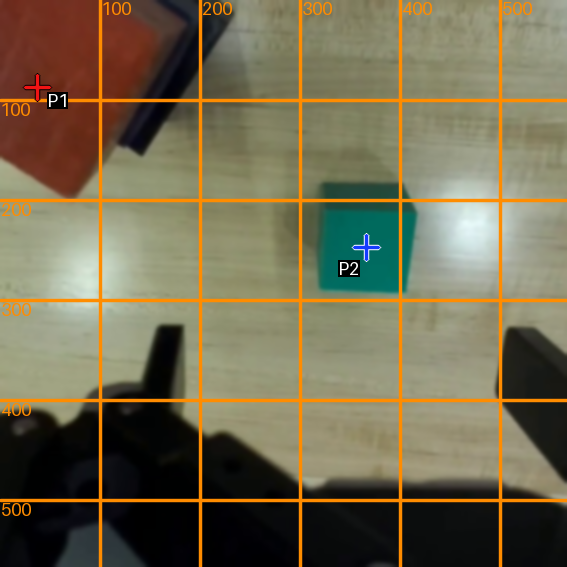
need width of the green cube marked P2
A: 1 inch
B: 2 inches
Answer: B
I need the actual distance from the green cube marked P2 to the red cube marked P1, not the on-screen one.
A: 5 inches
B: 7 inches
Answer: B
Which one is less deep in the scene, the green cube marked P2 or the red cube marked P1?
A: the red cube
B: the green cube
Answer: A
